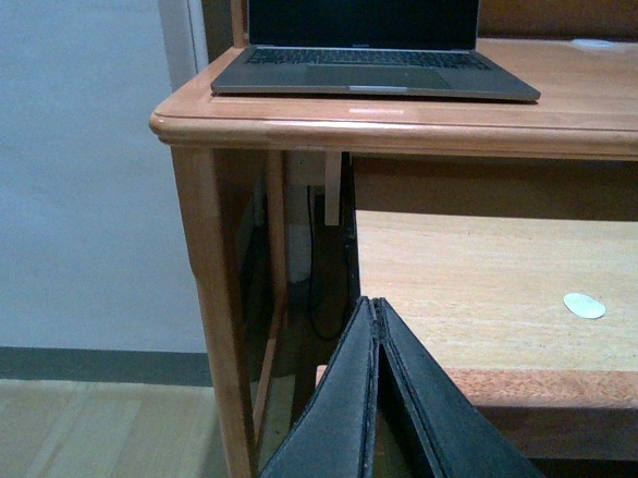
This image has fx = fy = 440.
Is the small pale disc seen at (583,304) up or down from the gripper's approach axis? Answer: Down.
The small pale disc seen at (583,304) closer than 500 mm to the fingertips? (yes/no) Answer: Yes.
